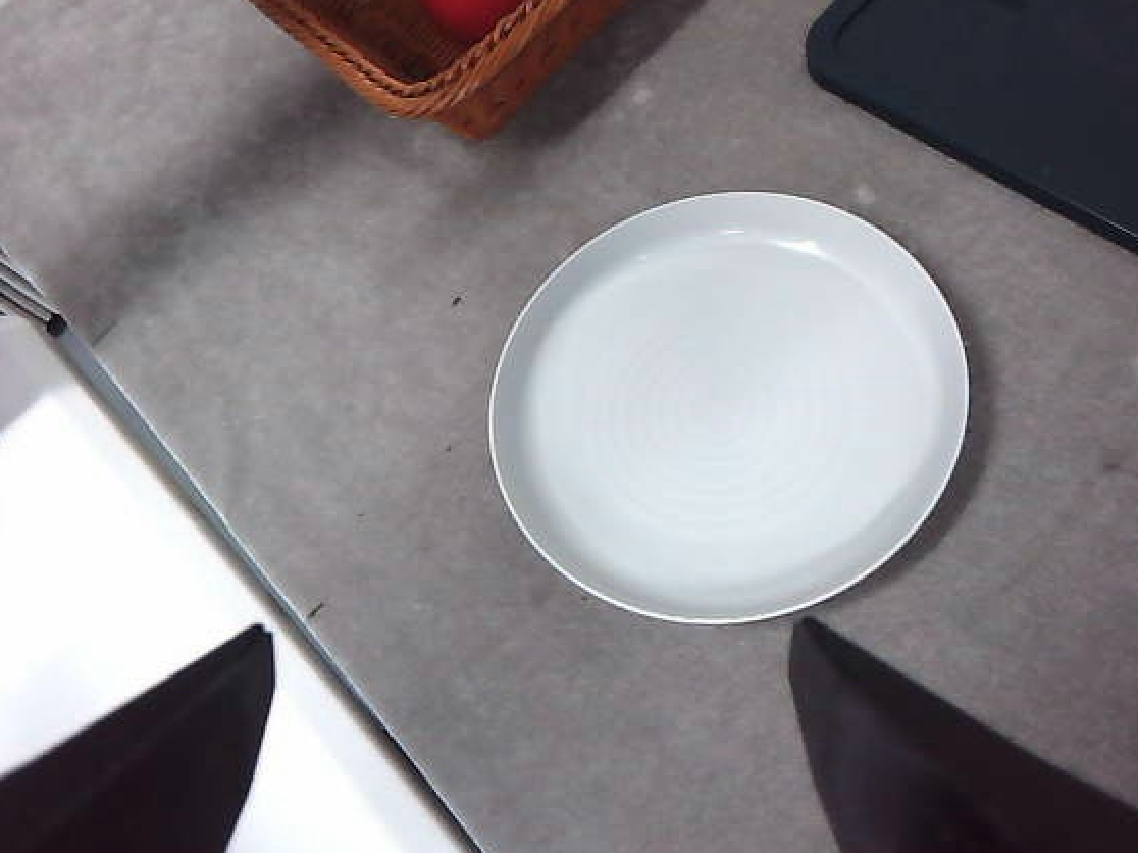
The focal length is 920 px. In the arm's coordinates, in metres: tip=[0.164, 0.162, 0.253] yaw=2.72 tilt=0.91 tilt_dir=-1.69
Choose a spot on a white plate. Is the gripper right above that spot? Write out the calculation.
White plate: at (731, 409)
Where the gripper would land: (764, 812)
Gap right in the picture ~ 0.005 m (measured in the arm's xy plane; from this camera angle, the point appears left of the landing spot)
Gap up in the picture ~ 0.150 m
Picture right, in the arm's axes = (cos(yaw), sin(yaw)) = (cos(2.72), sin(2.72)) = (-0.912, 0.409)
Picture up, in the arm's axes = (-sin(yaw), cos(yaw)) = (-0.409, -0.912)
Move = gap right * picture right + gap up * picture up = 0.005 * (-0.912, 0.409) + 0.150 * (-0.409, -0.912) = (-0.066, -0.135) m
New position = tip + move = (0.164, 0.162) + (-0.066, -0.135) = (0.098, 0.027) m
Distance to move = sqrt((-0.066)**2 + (-0.135)**2) = 0.150 m
Lined up (within 0.02 m)? 0.150 >= 0.02, so no
